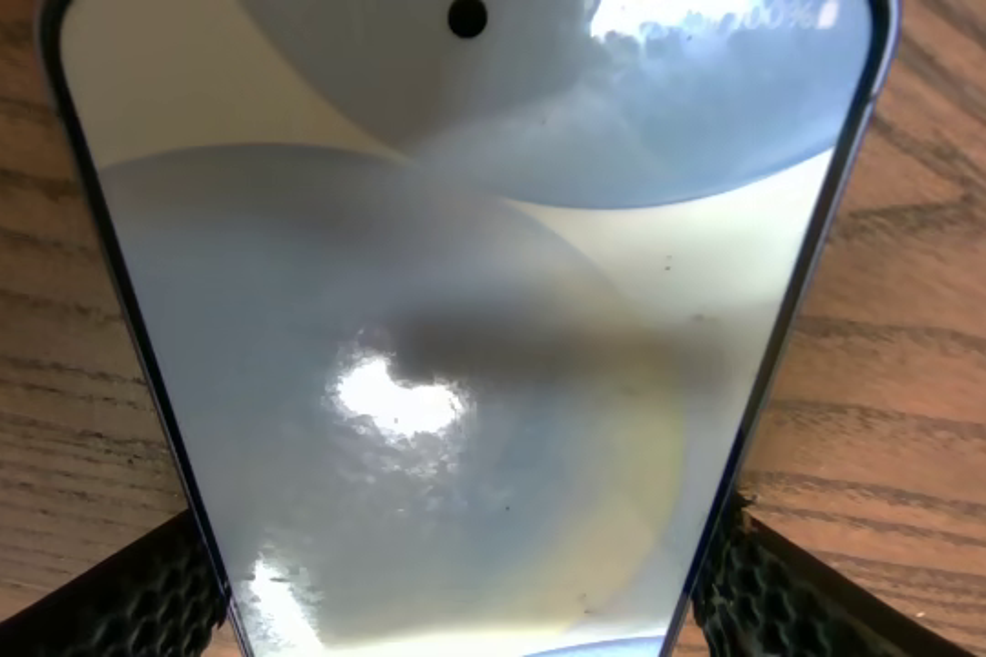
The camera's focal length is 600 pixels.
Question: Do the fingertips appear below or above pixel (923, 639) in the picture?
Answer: above

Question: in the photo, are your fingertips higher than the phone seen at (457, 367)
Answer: no

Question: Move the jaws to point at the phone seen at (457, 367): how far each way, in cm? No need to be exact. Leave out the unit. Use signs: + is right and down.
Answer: (0, -3)

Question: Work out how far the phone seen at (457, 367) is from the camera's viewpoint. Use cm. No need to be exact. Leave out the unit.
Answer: 8

